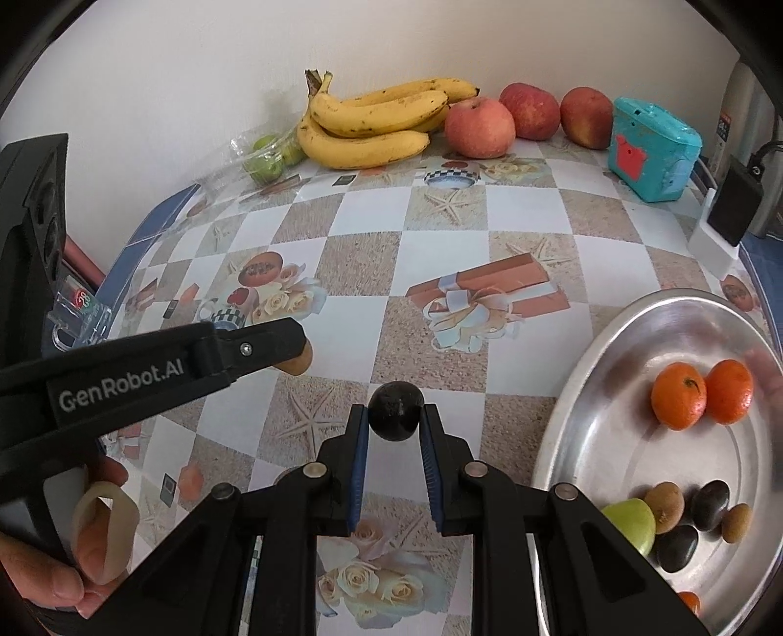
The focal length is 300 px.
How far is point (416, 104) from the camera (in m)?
0.241
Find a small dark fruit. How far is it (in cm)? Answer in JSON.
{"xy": [395, 410], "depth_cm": 12.1}
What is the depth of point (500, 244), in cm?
20.1
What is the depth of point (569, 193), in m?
0.210
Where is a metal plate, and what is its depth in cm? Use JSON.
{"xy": [587, 392], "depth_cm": 11.9}
